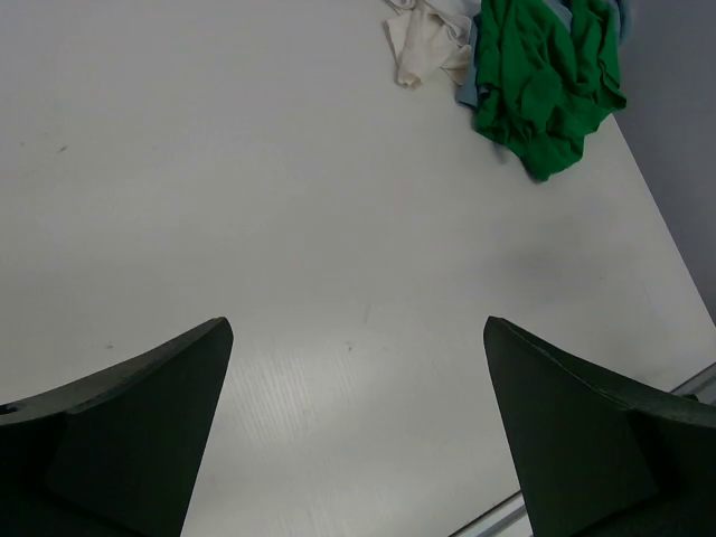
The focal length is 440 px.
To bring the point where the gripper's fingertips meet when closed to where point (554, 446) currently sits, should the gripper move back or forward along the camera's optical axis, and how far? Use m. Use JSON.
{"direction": "back", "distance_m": 0.053}

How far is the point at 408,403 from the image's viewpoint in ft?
1.460

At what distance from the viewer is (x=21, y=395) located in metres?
0.321

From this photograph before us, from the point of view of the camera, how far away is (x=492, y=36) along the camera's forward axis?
59.9 cm

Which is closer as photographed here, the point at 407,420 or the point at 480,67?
the point at 407,420

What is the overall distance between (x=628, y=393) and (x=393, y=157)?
480 millimetres

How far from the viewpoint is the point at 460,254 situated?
0.530m

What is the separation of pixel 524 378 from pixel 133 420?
9.2cm

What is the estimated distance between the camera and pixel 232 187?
0.436 meters

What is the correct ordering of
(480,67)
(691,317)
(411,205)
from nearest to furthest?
1. (411,205)
2. (480,67)
3. (691,317)

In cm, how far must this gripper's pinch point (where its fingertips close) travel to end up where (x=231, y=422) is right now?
27.1

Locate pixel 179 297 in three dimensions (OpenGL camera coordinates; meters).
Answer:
(-0.159, -0.019, -0.386)

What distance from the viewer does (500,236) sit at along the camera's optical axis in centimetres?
56.7

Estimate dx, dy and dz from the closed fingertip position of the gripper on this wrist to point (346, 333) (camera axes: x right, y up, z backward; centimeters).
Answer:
(-1.2, -4.1, -29.1)

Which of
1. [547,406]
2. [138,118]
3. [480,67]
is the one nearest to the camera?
[547,406]

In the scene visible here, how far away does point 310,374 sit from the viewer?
413 mm

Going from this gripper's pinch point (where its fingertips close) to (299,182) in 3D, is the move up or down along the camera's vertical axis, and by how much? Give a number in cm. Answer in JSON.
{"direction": "up", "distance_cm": 11.6}

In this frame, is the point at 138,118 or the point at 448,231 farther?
the point at 448,231

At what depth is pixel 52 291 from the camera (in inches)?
13.69

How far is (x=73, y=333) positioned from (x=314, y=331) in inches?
7.94

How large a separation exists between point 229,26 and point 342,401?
0.430 metres

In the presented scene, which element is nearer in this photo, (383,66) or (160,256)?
(160,256)

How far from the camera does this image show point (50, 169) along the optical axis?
1.227ft

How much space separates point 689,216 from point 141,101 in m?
0.848

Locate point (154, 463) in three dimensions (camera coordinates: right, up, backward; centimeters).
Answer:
(-4.5, -4.2, -9.6)

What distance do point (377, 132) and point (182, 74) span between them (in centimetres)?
22.4

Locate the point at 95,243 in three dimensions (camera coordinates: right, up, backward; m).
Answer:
(-0.226, 0.027, -0.371)
